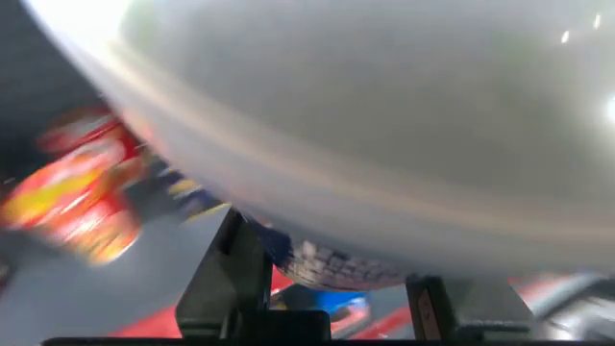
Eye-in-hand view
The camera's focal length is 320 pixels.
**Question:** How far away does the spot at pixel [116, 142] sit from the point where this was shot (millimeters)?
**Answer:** 408

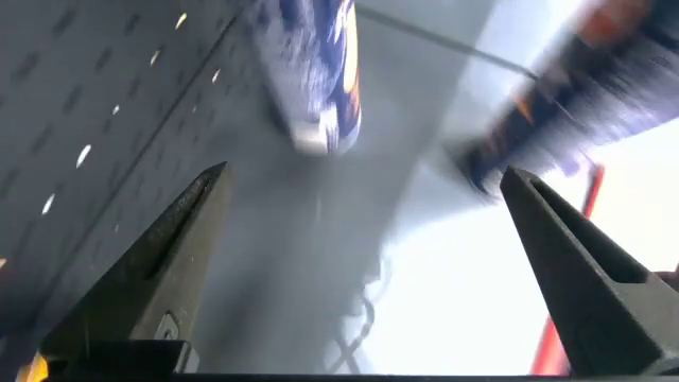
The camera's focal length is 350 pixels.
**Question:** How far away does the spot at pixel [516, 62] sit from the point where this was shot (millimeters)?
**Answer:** 303

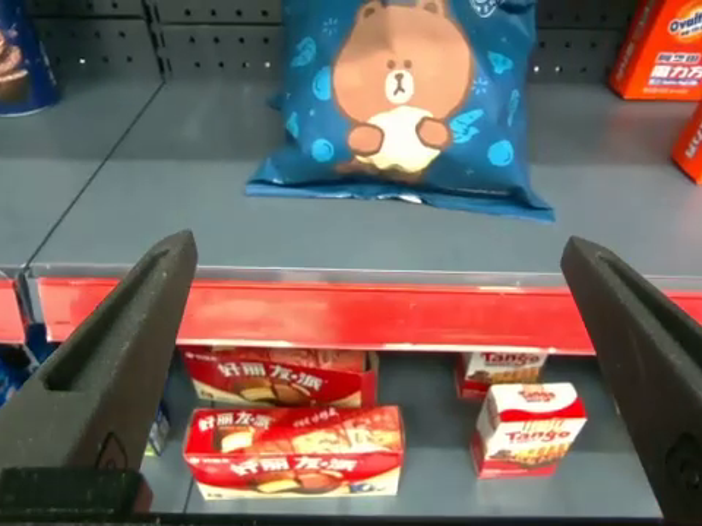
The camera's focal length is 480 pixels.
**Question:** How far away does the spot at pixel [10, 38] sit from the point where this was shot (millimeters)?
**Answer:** 406

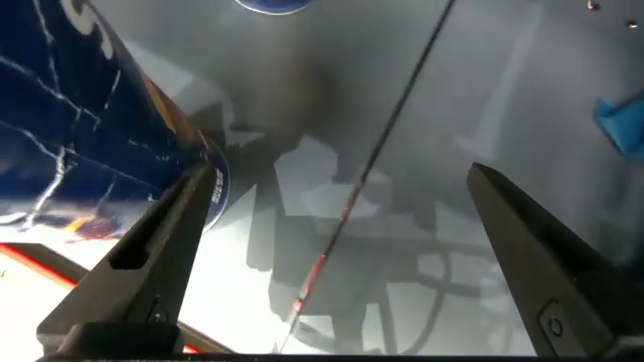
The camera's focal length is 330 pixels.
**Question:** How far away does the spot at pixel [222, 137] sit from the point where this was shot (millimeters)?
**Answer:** 217

